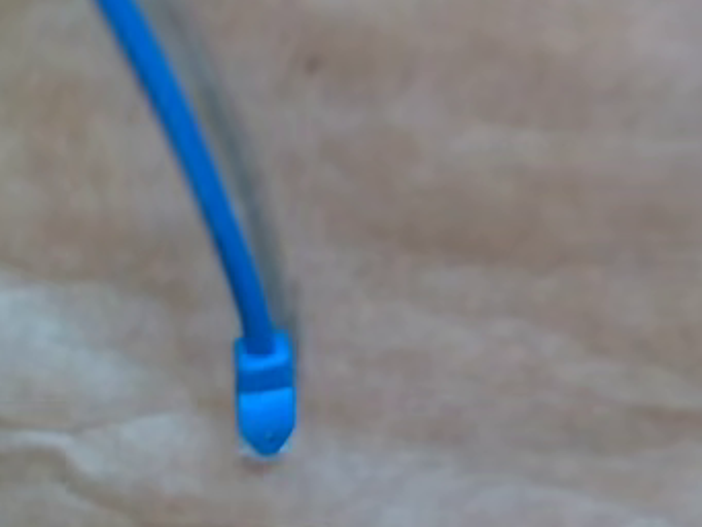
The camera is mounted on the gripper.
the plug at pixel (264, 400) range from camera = 27 centimetres
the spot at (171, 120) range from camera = 25 centimetres
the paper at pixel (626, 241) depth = 27 centimetres
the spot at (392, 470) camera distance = 30 centimetres
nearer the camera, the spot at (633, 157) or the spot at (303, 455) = The spot at (633, 157)
